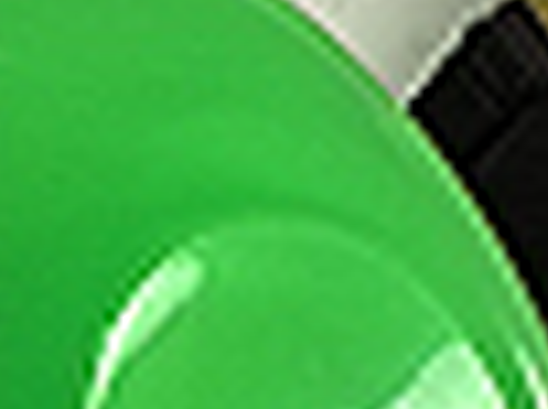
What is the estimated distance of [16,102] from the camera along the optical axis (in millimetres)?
182

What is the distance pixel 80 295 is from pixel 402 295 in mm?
72

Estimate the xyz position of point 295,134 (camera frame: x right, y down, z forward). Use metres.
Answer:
(0.004, -0.011, 0.154)

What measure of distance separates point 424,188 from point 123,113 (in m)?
0.07

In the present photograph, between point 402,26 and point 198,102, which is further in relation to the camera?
point 402,26

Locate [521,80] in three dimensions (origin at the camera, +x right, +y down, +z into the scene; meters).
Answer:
(0.057, -0.029, 0.221)

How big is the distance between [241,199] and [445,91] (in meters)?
0.07

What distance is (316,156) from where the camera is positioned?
0.16 meters

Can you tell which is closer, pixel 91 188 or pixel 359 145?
pixel 359 145

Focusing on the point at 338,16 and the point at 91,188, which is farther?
the point at 338,16

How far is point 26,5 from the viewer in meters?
0.16

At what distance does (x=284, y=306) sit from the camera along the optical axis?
0.599 ft

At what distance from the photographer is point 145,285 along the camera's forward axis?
0.662 feet

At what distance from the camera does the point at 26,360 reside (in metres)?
0.21

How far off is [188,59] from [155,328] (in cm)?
6.7

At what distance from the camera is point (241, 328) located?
189 mm

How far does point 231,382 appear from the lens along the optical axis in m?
0.19
